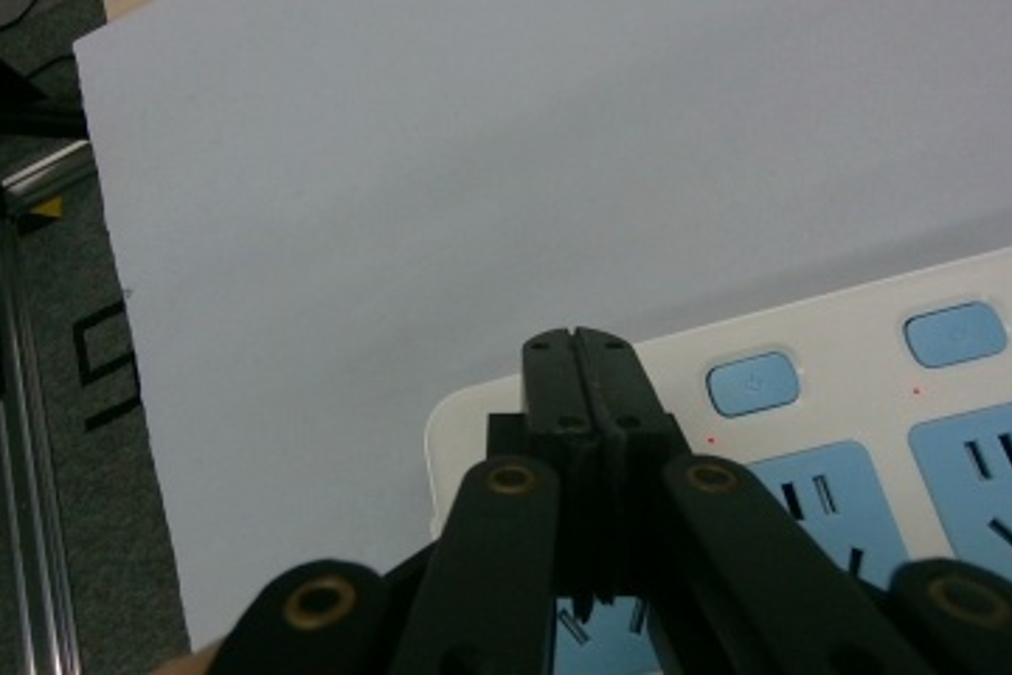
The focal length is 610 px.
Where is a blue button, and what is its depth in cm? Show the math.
Position in the image: (954, 336)
Edge pixels: (908, 347), (1001, 324)
Span in the image = √((1001 - 908)² + (347 - 324)²) = 96 px
True span ≈ 1.9 cm
Depth = focal length × true span / span in the image = 610 × 1.9 / 96 = 12.1 cm
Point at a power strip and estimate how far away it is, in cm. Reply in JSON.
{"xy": [909, 395], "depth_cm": 12.4}
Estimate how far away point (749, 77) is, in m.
0.186
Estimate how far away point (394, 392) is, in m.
0.179
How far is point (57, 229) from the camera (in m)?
1.197
